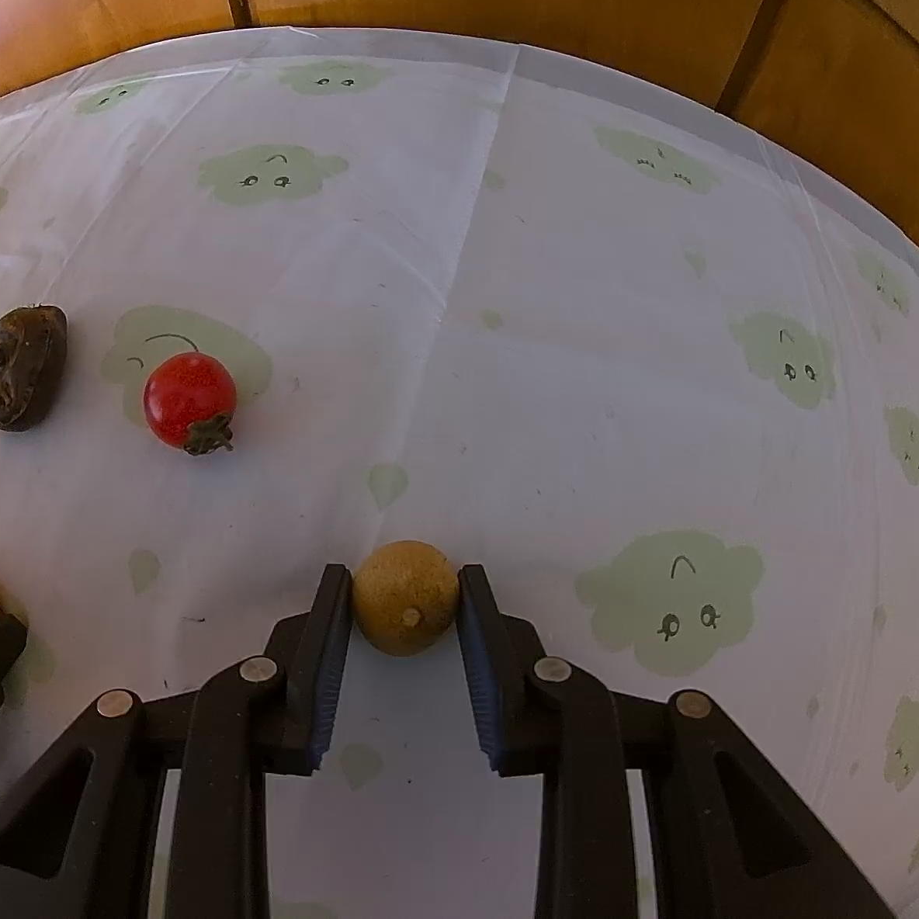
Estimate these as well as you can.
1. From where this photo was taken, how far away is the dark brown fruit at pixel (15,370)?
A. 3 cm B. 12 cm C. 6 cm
B
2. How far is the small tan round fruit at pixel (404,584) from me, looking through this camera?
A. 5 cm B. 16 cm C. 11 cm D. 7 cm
C
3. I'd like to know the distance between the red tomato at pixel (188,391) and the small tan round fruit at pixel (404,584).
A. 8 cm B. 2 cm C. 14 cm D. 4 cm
A
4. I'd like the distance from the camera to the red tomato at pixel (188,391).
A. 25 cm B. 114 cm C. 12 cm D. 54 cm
C
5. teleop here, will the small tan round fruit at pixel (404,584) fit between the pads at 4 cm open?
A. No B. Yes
B
